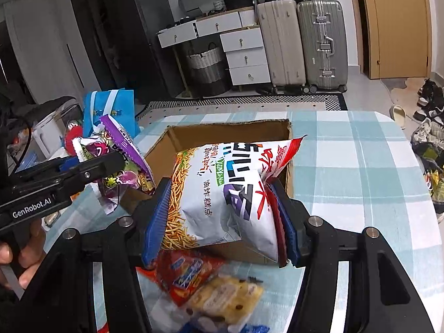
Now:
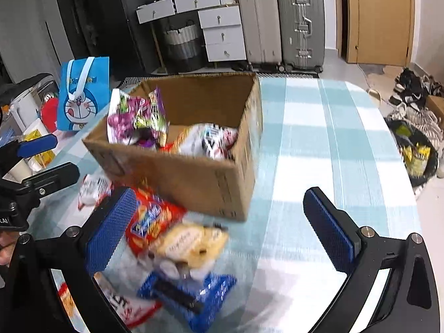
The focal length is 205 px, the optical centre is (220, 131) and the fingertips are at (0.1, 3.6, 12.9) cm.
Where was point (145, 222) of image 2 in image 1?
[187, 276]
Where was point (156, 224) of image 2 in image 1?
[198, 275]
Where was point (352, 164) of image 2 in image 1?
[383, 207]
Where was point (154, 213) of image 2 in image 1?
[196, 267]
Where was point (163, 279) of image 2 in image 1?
[200, 330]
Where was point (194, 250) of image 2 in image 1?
[231, 306]
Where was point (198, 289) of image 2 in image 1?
out of view
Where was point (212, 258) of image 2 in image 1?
[248, 312]
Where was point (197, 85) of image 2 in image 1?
[230, 131]
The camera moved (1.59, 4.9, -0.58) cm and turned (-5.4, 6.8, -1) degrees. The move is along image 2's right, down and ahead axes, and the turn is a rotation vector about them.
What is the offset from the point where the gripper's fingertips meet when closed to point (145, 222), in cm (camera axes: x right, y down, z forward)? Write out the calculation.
Match in image 1: (187, 276)
Lens distortion: too large to triangulate
Depth by eye ≈ 20.3 cm
Right of the camera ≈ -8.4 cm
Down from the camera ≈ 10.2 cm
Offset = (right, down, depth) − fingertips = (-8.4, 10.2, 20.3) − (0.1, 3.6, 12.9) = (-8.5, 6.6, 7.4) cm
Between the fingers? no
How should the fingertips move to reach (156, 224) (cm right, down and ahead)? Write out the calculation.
Match in image 1: (198, 275)
Lens distortion: too large to triangulate
Depth by eye ≈ 21.1 cm
Right of the camera ≈ -7.3 cm
Down from the camera ≈ 10.7 cm
Offset = (right, down, depth) − fingertips = (-7.3, 10.7, 21.1) − (0.1, 3.6, 12.9) = (-7.4, 7.1, 8.2) cm
Between the fingers? no
